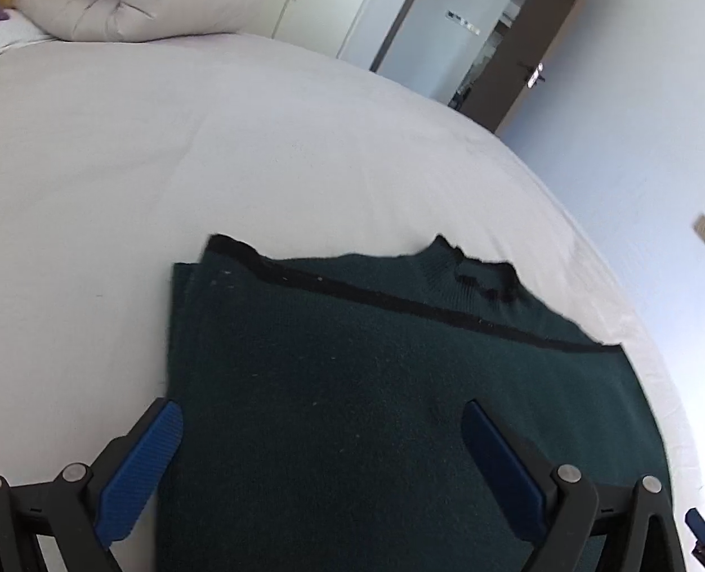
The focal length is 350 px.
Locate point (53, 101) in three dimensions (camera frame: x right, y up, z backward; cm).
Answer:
(-33.5, 22.3, -24.7)

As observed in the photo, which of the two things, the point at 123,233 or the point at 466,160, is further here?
the point at 466,160

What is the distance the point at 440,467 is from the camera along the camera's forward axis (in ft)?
0.478

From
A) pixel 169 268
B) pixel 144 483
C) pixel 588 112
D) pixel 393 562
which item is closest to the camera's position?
pixel 144 483

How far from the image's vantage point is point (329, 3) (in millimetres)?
1590

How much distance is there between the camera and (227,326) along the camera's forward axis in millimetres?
154

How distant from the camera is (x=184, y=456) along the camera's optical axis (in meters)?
0.108

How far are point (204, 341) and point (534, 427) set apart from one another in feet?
0.671

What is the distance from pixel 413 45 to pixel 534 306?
3409 millimetres

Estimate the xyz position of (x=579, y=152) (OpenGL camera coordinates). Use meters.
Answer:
(1.203, 0.703, -1.444)

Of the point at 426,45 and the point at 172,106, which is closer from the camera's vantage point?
the point at 172,106

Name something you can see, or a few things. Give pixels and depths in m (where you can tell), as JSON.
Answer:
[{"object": "white bed", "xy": [94, 190], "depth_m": 0.190}, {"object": "dark green sweater", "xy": [376, 416], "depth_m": 0.152}, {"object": "open door", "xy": [545, 40]}]

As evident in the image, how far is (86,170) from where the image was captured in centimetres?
19.9

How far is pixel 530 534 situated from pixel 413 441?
0.290 feet

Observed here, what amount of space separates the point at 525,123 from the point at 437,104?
3.296 ft

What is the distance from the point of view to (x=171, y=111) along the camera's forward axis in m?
0.310

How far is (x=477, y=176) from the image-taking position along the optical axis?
0.589 meters

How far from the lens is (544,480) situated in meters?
0.070
